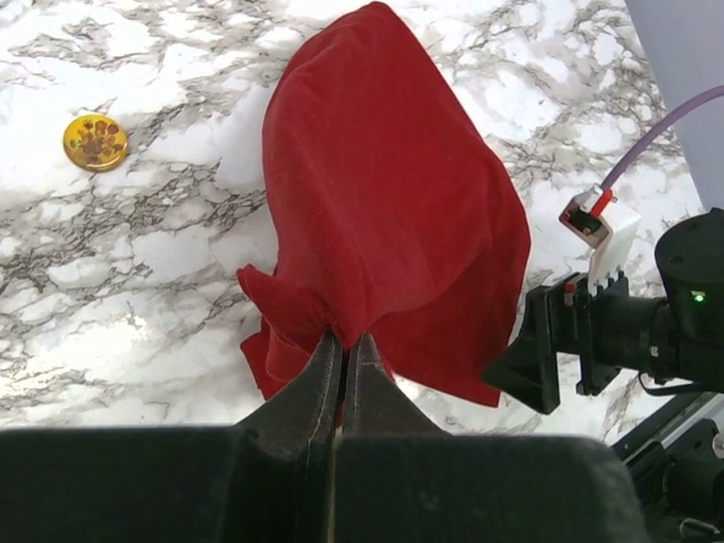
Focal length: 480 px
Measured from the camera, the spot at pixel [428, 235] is 41 cm away.
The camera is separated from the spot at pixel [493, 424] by 47 cm.
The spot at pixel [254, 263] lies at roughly 40 cm from the camera.
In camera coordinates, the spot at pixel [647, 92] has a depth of 63 cm.
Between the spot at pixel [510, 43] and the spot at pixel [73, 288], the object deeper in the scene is the spot at pixel [510, 43].
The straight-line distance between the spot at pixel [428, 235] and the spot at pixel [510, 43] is 29 cm.
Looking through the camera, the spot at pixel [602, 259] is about 35 cm away.
